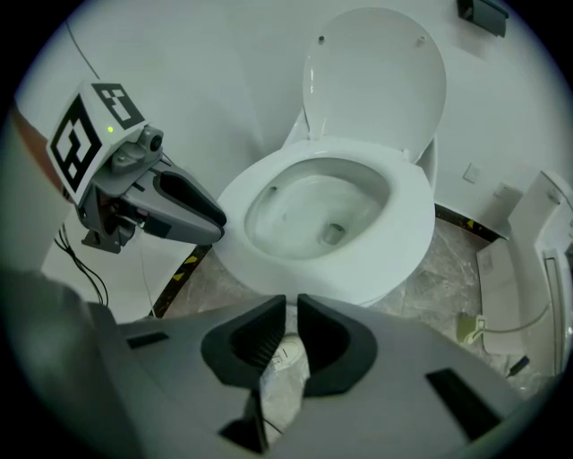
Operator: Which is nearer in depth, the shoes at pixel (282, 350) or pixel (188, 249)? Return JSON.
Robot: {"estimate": "shoes at pixel (282, 350)"}
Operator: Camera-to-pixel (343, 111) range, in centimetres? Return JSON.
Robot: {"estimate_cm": 29.4}
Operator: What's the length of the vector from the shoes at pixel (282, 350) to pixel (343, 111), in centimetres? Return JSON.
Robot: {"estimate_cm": 77.1}
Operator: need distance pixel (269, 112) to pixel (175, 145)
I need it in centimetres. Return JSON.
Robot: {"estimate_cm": 57.4}
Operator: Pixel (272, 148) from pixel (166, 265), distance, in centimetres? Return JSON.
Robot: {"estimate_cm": 97.3}
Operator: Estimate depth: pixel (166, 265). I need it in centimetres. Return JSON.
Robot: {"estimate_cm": 49.5}
